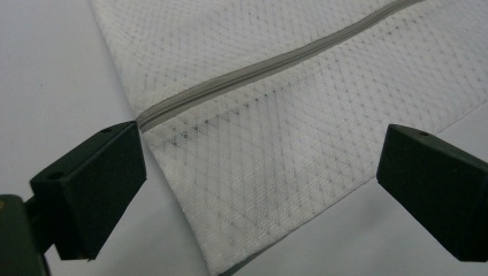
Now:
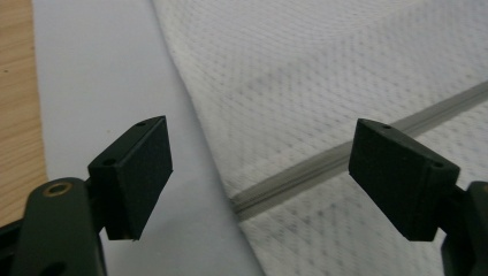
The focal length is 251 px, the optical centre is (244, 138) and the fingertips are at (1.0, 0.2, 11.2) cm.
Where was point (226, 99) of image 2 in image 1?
[141, 50]
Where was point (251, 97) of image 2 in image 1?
[163, 47]
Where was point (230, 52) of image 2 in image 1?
[149, 16]
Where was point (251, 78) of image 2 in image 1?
[163, 33]
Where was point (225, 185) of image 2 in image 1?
[132, 109]
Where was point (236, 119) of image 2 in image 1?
[146, 62]
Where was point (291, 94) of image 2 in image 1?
[196, 43]
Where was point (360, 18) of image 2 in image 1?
out of view
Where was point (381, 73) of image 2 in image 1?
[271, 20]
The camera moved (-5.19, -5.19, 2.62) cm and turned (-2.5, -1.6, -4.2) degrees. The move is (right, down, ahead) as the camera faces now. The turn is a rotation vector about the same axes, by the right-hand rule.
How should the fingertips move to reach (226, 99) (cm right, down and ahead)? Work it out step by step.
Same point in image 1: (141, 50)
Lens distortion: small
Corrected for the turn = (141, 50) rotated by (2.5, 1.6, 4.2) degrees = (155, 31)
Disparity in x = 155 - 226 = -71 px
Pixels from centre = 155 - 244 = -89 px
Depth = (focal length * move right - pixels from centre * move ahead) / disparity = (251 * (-5.19) - (-89) * 2.62) / (-71) = (-1302.69 - (-233.18)) / (-71) = -1069.51 / (-71) = 15.1 cm
Right of the camera = (x - centre x) * depth / focal length = (226 - 244) * 15.1 / 251 = -1.1 cm
Down from the camera = (y - centre y) * depth / focal length = (99 - 138) * 15.1 / 251 = -2.3 cm
From the fingertips = (right, down, depth) - fingertips = (-1.1, -2.3, 15.1) - (1.0, 0.2, 11.2) = (-2.1, -2.5, 3.9) cm
Would closing now pinch that exact spot? no
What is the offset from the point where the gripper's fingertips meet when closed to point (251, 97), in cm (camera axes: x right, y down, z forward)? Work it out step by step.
Same point in image 1: (163, 47)
Lens distortion: small
Corrected for the turn = (163, 47) rotated by (2.5, 1.6, 4.2) degrees = (177, 30)
Disparity in x = 177 - 251 = -74 px
Pixels from centre = 177 - 244 = -67 px
Depth = (focal length * move right - pixels from centre * move ahead) / disparity = (251 * (-5.19) - (-67) * 2.62) / (-74) = (-1302.69 - (-175.54)) / (-74) = -1127.15 / (-74) = 15.2 cm
Right of the camera = (x - centre x) * depth / focal length = (251 - 244) * 15.2 / 251 = 0.4 cm
Down from the camera = (y - centre y) * depth / focal length = (97 - 138) * 15.2 / 251 = -2.5 cm
From the fingertips = (right, down, depth) - fingertips = (0.4, -2.5, 15.2) - (1.0, 0.2, 11.2) = (-0.6, -2.7, 4.0) cm
Would closing now pinch that exact spot? no
